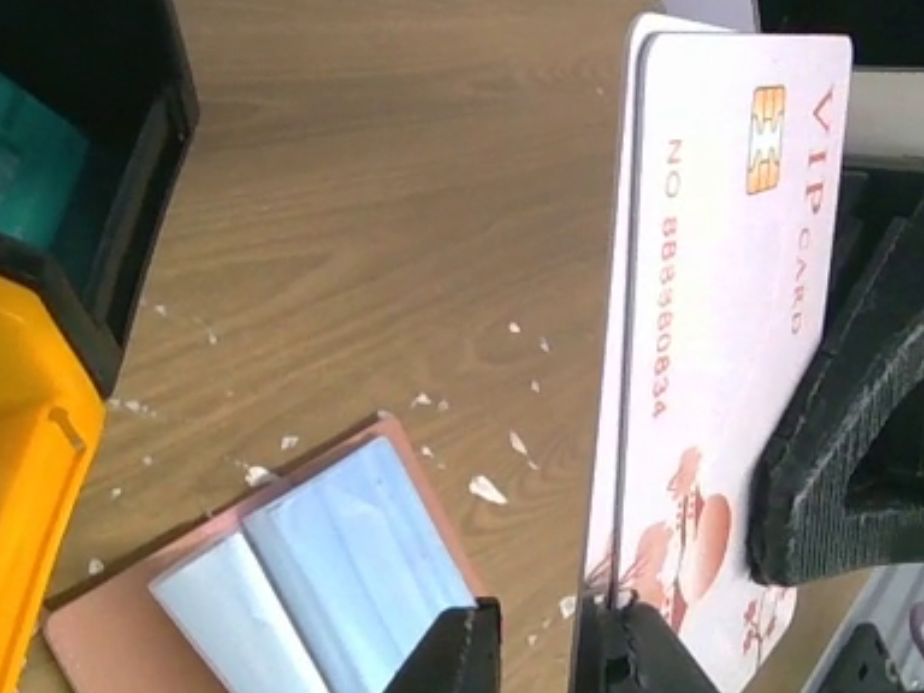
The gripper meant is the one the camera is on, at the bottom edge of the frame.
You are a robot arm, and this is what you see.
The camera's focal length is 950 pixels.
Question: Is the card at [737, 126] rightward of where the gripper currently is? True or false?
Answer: True

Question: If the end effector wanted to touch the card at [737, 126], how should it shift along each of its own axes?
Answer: 19 millimetres right, 49 millimetres up, 22 millimetres forward

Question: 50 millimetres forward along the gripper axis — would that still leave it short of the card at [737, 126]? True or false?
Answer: False

